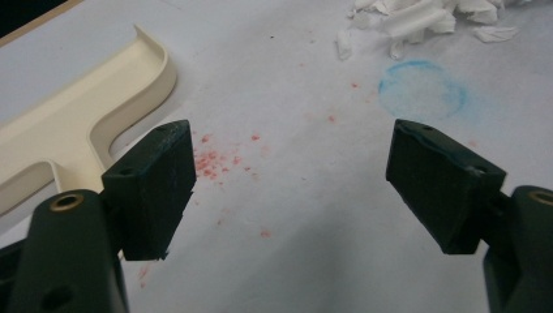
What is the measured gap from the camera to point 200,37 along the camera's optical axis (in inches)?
9.55

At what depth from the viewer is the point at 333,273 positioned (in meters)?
0.119

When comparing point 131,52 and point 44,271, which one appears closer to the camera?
point 44,271

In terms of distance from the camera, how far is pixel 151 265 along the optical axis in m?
0.137

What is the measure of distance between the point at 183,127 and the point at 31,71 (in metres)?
0.275

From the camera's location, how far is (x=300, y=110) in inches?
6.78

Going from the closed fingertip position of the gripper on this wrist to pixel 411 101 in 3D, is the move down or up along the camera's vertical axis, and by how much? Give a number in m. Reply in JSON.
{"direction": "up", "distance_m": 0.027}

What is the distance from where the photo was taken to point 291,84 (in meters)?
0.187

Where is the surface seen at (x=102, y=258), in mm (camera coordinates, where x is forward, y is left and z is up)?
(54, 33, -20)

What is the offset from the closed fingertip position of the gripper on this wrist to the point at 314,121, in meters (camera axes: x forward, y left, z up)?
(0.058, -0.018, 0.016)

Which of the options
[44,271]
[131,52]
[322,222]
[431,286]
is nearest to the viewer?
[44,271]

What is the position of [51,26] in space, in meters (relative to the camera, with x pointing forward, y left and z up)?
(0.323, 0.259, 0.150)

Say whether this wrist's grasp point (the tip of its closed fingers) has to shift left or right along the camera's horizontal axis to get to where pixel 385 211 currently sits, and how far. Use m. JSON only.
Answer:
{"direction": "right", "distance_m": 0.045}

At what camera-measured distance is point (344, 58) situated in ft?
0.622

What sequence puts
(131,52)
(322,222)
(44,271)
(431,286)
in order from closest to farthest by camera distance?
(44,271) < (431,286) < (322,222) < (131,52)

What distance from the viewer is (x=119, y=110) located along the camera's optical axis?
0.180 meters

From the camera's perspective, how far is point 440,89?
0.159 meters

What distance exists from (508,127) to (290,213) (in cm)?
11.6

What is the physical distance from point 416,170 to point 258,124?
0.102 meters

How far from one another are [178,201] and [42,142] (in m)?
0.181

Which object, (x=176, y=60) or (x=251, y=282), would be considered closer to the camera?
(x=251, y=282)

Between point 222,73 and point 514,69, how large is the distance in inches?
7.09

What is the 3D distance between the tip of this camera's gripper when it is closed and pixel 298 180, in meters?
0.043

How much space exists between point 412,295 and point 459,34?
0.163 m

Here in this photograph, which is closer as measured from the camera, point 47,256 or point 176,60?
point 47,256

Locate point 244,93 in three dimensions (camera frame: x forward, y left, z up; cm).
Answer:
(19.1, 2.2, 4.3)

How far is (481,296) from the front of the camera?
0.342ft
